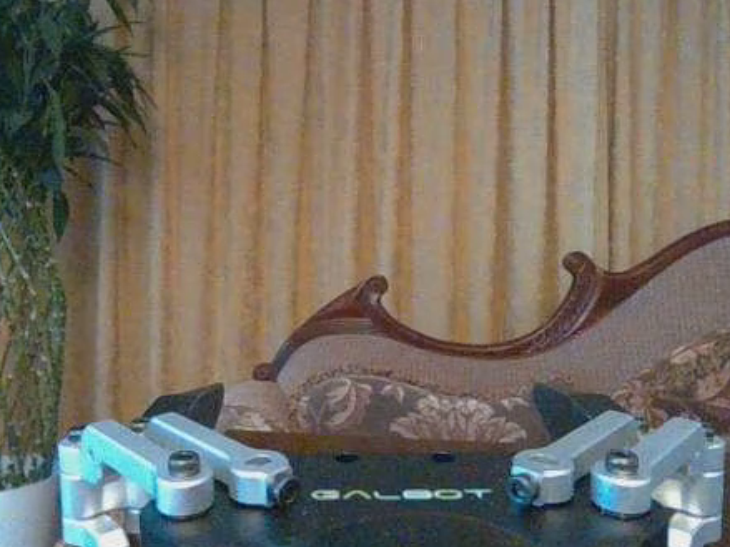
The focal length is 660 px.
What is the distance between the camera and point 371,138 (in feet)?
7.733

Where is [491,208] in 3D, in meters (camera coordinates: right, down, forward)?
(0.450, -0.234, 2.345)

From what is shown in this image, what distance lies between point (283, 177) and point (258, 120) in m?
0.230

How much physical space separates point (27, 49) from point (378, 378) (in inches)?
49.40

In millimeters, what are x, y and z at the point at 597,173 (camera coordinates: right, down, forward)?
(811, -350, 2287)

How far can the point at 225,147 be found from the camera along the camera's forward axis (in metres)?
2.408

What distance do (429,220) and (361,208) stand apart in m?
0.250

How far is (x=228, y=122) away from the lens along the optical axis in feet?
7.873

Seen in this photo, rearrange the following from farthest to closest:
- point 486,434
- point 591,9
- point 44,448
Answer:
1. point 591,9
2. point 44,448
3. point 486,434

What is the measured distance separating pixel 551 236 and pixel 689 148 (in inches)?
23.14

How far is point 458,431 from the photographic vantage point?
158.6 centimetres

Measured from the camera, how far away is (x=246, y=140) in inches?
94.58

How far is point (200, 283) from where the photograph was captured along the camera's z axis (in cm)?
245.5

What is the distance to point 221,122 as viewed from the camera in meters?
2.401

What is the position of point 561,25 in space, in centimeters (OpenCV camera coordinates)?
(68.8, -87.2, 227.1)

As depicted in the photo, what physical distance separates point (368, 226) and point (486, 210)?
42.7cm

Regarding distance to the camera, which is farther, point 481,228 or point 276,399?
point 481,228

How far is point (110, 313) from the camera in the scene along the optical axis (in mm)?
2441

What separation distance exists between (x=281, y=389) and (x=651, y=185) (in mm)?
1502

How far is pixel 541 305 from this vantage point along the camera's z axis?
231.4 cm

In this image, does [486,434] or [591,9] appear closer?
[486,434]

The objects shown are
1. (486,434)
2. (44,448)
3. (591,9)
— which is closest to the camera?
(486,434)

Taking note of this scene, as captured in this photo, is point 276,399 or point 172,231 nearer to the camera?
point 276,399
